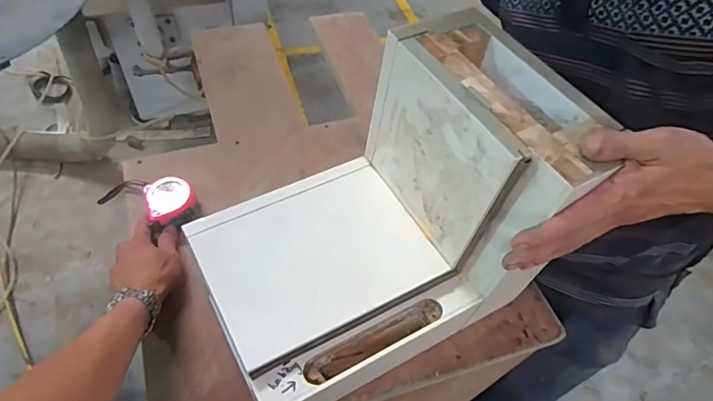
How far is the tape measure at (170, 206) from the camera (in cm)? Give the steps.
Edge pixels: (179, 177), (154, 243)
Actual span: about 10.6 cm
Apparent span = sqrt((179 - 154)^2 + (243 - 177)^2) = 71 px
Focal length: about 450 px
Depth = focal length * actual span / apparent span = 450 * 10.6 / 71 = 67.2 cm
